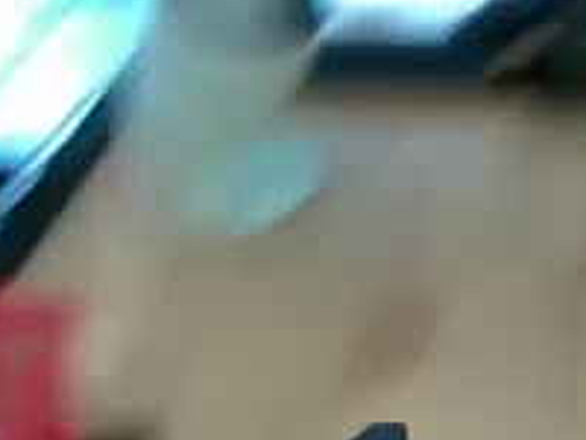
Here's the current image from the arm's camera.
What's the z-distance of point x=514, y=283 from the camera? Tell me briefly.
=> The camera sees point x=514, y=283 at a depth of 56.0 cm.
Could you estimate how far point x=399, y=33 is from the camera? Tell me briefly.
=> Looking through the camera, point x=399, y=33 is about 77.1 cm away.
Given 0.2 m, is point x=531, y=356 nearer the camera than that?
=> no
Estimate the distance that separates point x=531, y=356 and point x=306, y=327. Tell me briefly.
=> The segment joining point x=531, y=356 and point x=306, y=327 has a length of 13.5 cm.
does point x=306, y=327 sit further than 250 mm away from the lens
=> yes
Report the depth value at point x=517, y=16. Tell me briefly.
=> The camera sees point x=517, y=16 at a depth of 52.5 cm.
